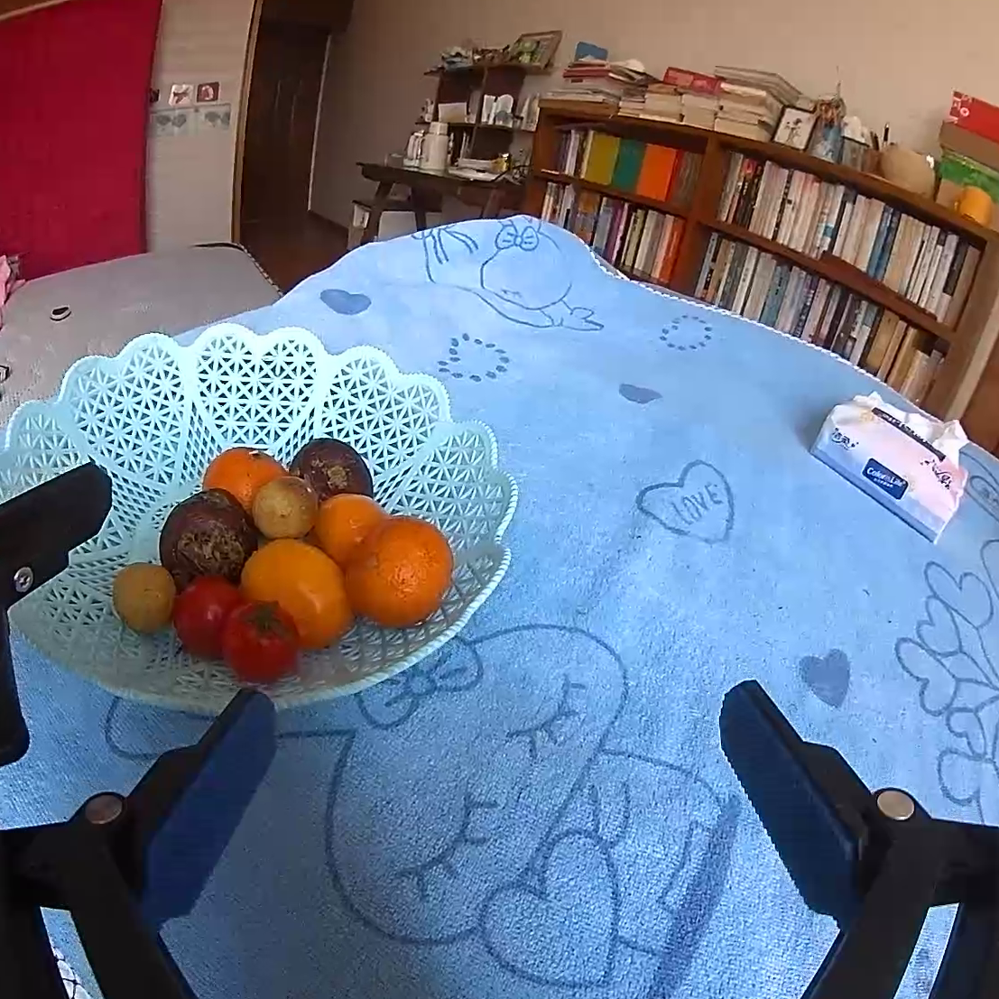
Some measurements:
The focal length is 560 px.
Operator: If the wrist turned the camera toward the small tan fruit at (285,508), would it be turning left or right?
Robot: Left.
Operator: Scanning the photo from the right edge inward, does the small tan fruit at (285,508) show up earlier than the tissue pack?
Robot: No.
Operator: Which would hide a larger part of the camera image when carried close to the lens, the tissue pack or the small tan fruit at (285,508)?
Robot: The tissue pack.
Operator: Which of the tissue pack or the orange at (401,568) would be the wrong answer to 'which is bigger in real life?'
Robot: The orange.
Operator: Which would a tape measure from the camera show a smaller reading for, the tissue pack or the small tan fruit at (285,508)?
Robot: The small tan fruit.
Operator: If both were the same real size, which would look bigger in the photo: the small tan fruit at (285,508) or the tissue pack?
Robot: The small tan fruit.
